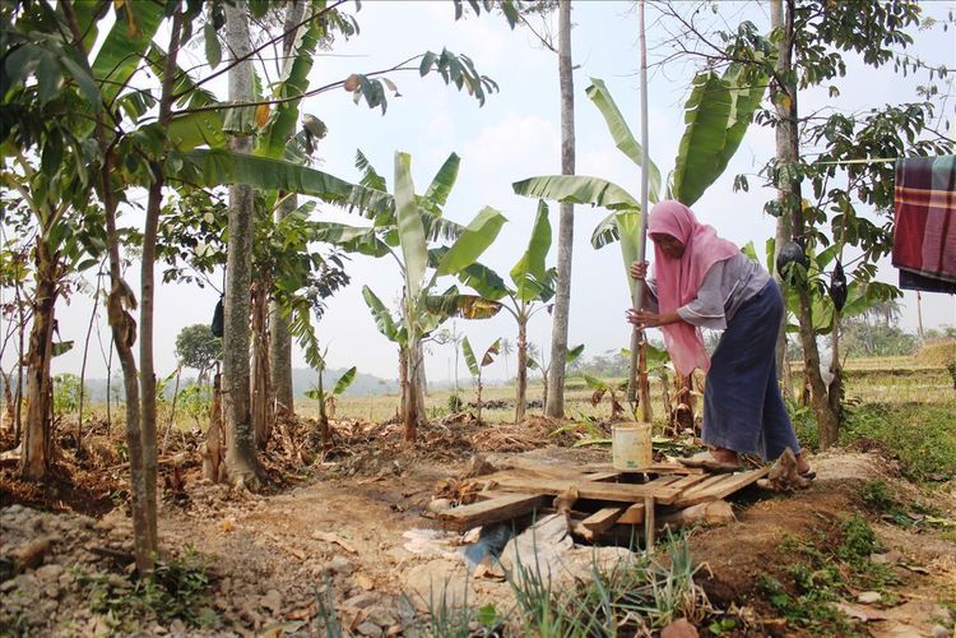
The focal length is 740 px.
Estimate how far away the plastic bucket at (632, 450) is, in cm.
438.3
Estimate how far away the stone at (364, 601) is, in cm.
334.6
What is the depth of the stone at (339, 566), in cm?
374.4
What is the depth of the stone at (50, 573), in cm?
296.3
